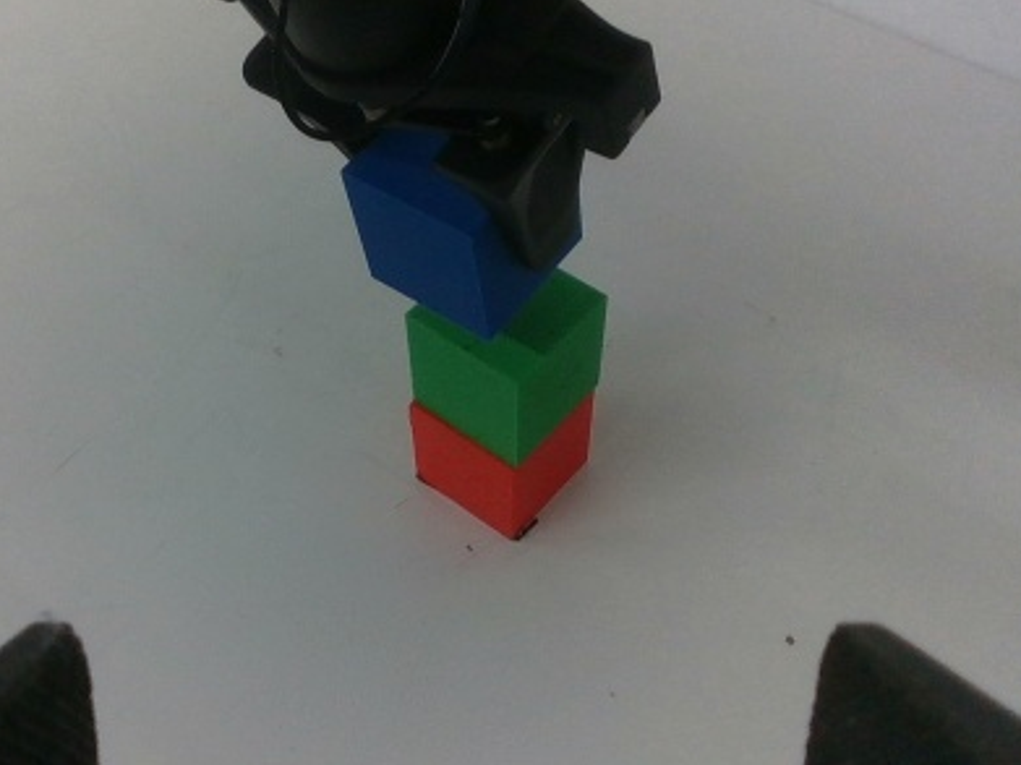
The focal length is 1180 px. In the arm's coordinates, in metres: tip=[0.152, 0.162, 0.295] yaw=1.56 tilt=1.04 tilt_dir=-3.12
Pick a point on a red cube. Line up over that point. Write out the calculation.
Red cube: pixel (497, 471)
Going straight down, the gripper lands: below the image
Offset right in the image ~ 0.018 m
Offset up in the image ~ 0.202 m
Image right, in the arm's axes = (cos(yaw), sin(yaw)) = (cos(1.56), sin(1.56)) = (0.011, 1.000)
Image up, in the arm's axes = (-sin(yaw), cos(yaw)) = (-1.000, 0.011)
Move = offset right * image right + offset up * image up = 0.018 * (0.011, 1.000) + 0.202 * (-1.000, 0.011) = (-0.202, 0.020) m
Target = tip + move = (0.152, 0.162) + (-0.202, 0.020) = (-0.050, 0.182) m
Length of the move = sqrt((-0.202)**2 + 0.020**2) = 0.203 m
Lined up to begin with (within 0.02 m)? 0.203 >= 0.02, so no
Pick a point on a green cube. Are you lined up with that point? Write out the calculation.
Green cube: pixel (510, 369)
Going straight down, the gripper lands: below the image
Offset right in the image ~ 0.022 m
Offset up in the image ~ 0.200 m
Image right, in the arm's axes = (cos(yaw), sin(yaw)) = (cos(1.56), sin(1.56)) = (0.011, 1.000)
Image up, in the arm's axes = (-sin(yaw), cos(yaw)) = (-1.000, 0.011)
Move = offset right * image right + offset up * image up = 0.022 * (0.011, 1.000) + 0.200 * (-1.000, 0.011) = (-0.200, 0.024) m
Target = tip + move = (0.152, 0.162) + (-0.200, 0.024) = (-0.048, 0.186) m
Length of the move = sqrt((-0.200)**2 + 0.024**2) = 0.201 m
Lined up (within 0.02 m)? 0.201 >= 0.02, so no
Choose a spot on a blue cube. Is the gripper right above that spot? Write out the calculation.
Blue cube: pixel (445, 228)
Going straight down, the gripper lands: below the image
Offset right in the image ~ 0.002 m
Offset up in the image ~ 0.194 m
Image right, in the arm's axes = (cos(yaw), sin(yaw)) = (cos(1.56), sin(1.56)) = (0.011, 1.000)
Image up, in the arm's axes = (-sin(yaw), cos(yaw)) = (-1.000, 0.011)
Move = offset right * image right + offset up * image up = 0.002 * (0.011, 1.000) + 0.194 * (-1.000, 0.011) = (-0.194, 0.004) m
Target = tip + move = (0.152, 0.162) + (-0.194, 0.004) = (-0.042, 0.166) m
Length of the move = sqrt((-0.194)**2 + 0.004**2) = 0.194 m
Lined up (within 0.02 m)? 0.194 >= 0.02, so no
